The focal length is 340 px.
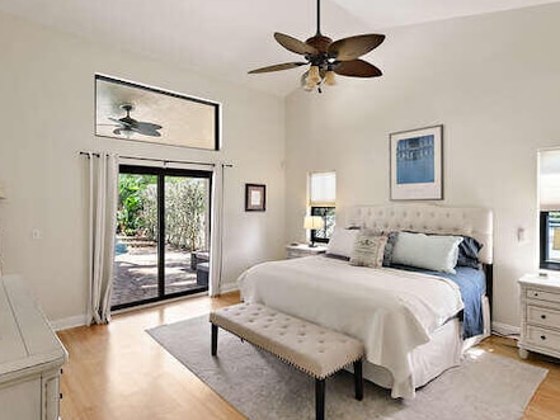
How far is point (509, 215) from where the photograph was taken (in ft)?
11.8

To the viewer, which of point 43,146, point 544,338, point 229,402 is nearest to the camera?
point 229,402

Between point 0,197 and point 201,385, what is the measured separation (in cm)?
264

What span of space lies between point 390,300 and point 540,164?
2319 mm

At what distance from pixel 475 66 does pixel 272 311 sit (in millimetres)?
3431

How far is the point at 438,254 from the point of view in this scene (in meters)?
3.39

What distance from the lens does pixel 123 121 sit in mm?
4294

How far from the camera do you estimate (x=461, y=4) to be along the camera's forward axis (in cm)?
338

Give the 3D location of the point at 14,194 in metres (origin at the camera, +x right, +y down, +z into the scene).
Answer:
(-2.70, -0.15, 3.52)

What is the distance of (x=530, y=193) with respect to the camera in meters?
3.45

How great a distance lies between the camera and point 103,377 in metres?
2.78

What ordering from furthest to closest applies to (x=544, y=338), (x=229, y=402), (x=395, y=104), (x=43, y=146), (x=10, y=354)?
(x=395, y=104) → (x=43, y=146) → (x=544, y=338) → (x=229, y=402) → (x=10, y=354)

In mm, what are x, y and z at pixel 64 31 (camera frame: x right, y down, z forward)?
(-2346, -1946, 3783)

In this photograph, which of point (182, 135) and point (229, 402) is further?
point (182, 135)

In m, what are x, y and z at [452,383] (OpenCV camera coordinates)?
(1.36, 1.37, 2.65)

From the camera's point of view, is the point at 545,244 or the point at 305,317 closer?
the point at 305,317

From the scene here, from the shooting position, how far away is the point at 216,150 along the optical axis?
204 inches

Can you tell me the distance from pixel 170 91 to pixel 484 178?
403cm

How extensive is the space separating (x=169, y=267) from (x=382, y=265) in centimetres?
294

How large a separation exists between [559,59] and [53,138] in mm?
5158

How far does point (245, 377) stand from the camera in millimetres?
2751

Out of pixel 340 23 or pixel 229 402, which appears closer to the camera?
pixel 229 402

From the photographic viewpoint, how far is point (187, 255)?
200 inches
